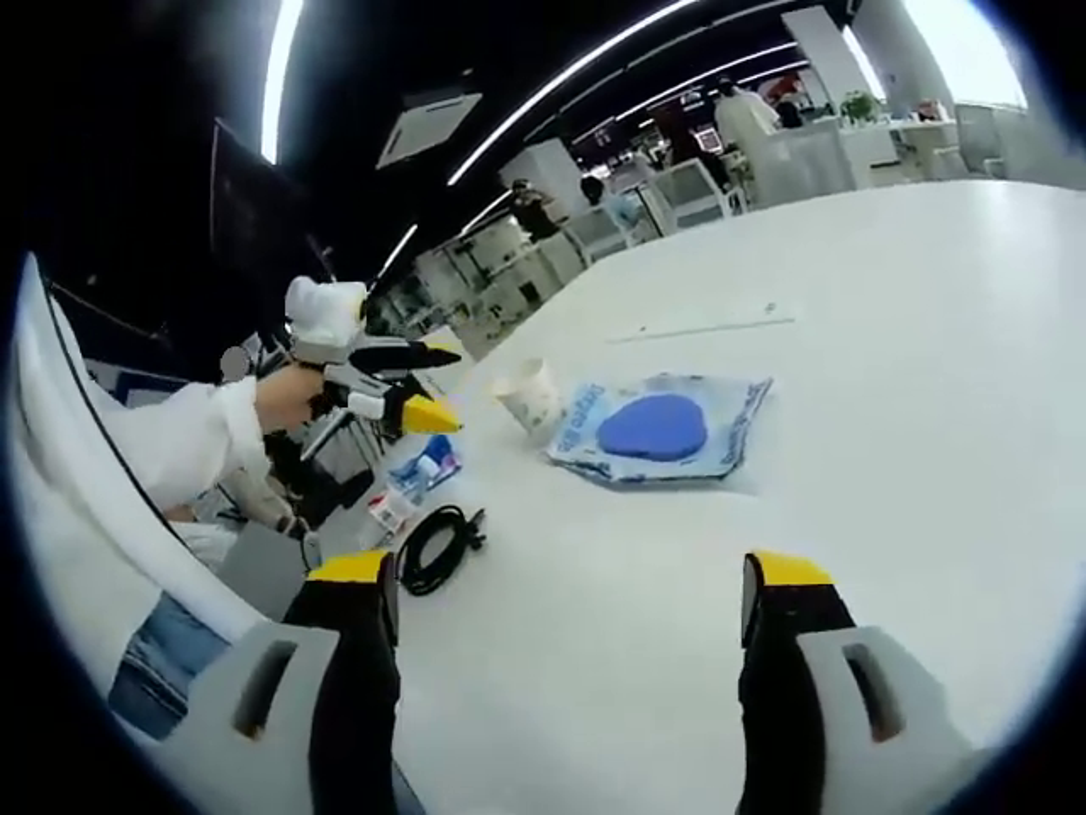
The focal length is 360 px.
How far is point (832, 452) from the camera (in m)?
0.196
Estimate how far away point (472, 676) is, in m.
0.202
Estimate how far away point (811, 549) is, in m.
0.157
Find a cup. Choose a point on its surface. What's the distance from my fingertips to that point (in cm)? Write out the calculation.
Where the fingertips would meet: at (591, 543), depth ≈ 12.8 cm
Cup: at (530, 394), depth ≈ 38.0 cm
Ahead = object depth - fingertip depth = 38.0 - 12.8 = 25.2 cm
Right of the fingertips ≈ -4.4 cm
Down from the fingertips ≈ -5.8 cm
Straight-line distance = √(ahead² + right² + down²) = √(25.2² + (-4.4)² + (-5.8)²) = 26.2 cm
